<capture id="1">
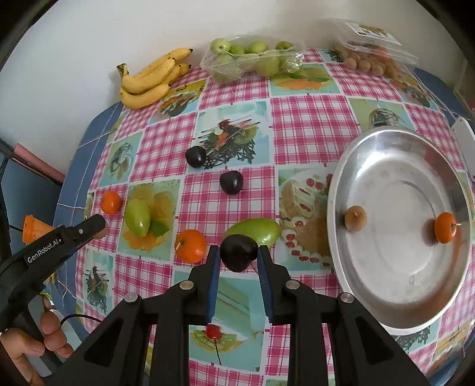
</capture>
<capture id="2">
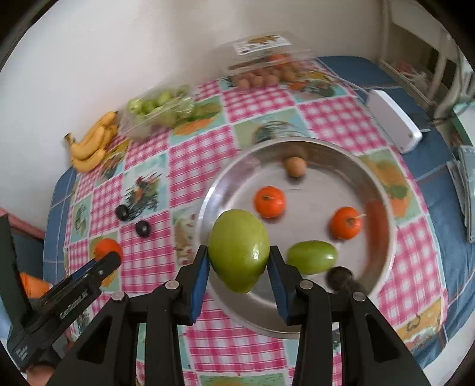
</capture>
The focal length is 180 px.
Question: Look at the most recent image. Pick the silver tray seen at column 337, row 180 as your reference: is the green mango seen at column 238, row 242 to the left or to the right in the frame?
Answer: left

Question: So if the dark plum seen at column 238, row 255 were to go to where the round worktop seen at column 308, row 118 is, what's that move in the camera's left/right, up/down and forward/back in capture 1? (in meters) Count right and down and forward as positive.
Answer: 0.099, -0.154, 0.097

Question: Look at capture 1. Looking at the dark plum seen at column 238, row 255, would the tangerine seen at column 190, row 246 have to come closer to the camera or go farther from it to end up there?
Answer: closer

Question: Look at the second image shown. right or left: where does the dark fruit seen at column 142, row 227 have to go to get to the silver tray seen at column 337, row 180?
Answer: right

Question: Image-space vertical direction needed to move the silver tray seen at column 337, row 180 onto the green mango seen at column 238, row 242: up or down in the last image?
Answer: down

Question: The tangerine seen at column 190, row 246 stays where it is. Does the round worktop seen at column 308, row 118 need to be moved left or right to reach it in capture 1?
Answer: left

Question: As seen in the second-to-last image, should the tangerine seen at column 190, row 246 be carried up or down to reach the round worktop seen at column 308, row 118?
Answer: up

